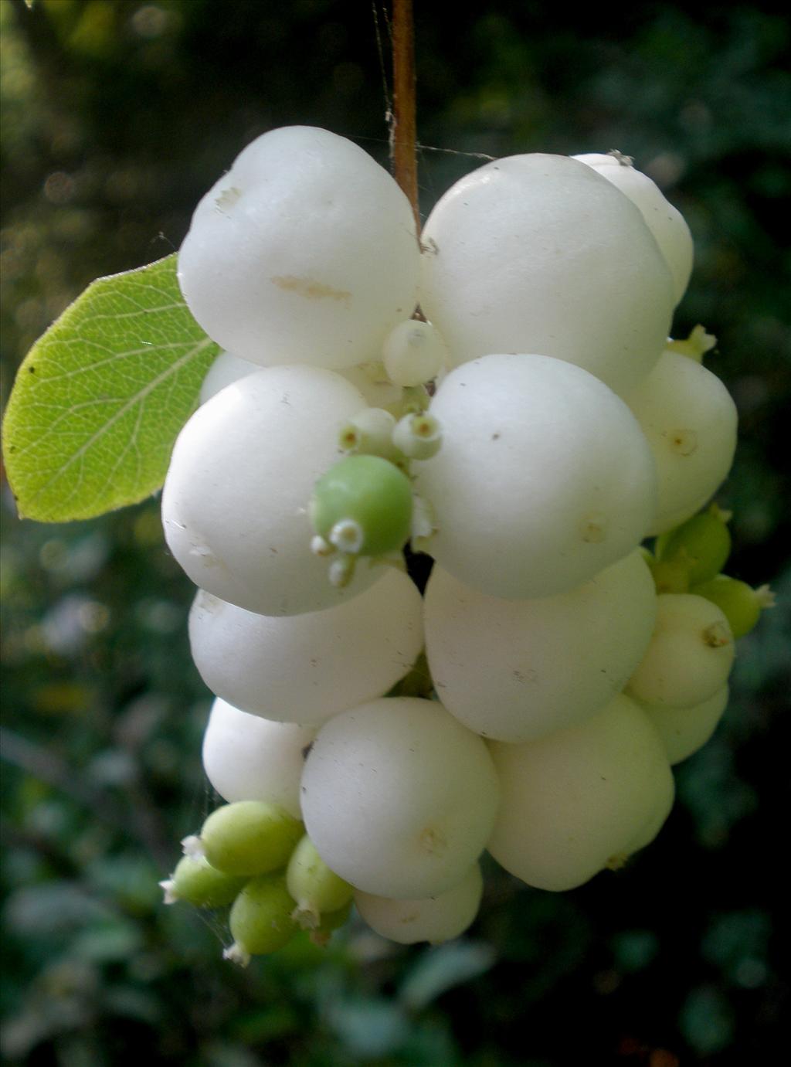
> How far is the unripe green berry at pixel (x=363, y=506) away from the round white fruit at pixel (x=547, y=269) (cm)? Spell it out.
two centimetres
